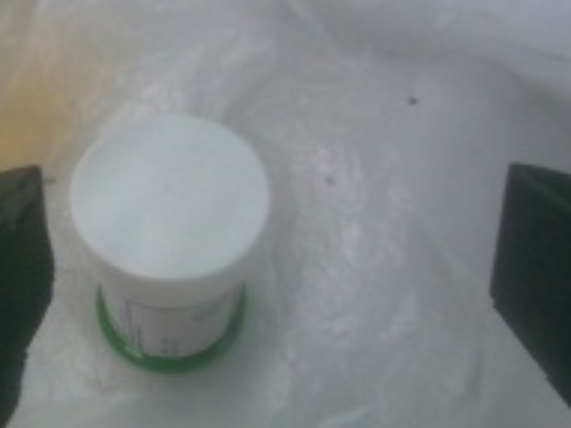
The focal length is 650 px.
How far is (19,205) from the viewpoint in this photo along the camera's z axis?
0.08m

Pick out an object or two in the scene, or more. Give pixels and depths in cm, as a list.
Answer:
- small white jar (168, 216): 12.1 cm
- white plastic bag (411, 106): 22.0 cm

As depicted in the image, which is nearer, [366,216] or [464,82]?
[366,216]

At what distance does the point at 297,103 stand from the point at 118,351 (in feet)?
0.31

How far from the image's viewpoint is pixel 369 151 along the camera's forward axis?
0.21m

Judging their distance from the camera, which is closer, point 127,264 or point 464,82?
point 127,264

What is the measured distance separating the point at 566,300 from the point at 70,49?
16.1cm

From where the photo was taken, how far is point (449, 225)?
0.20 meters

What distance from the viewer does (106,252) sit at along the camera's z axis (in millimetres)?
115

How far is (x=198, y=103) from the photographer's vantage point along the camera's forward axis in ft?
0.64

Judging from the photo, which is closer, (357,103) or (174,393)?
(174,393)

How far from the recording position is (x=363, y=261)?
186 millimetres

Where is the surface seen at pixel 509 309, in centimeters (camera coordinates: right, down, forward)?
(3.3, 1.4, 10.4)

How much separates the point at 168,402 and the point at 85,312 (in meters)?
0.03

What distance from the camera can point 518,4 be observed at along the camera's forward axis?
10.37 inches

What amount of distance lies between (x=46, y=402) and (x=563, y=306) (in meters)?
0.12

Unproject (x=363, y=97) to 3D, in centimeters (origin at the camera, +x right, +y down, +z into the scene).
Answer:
(2.5, -3.9, 21.7)

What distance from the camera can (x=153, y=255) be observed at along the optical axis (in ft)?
0.38
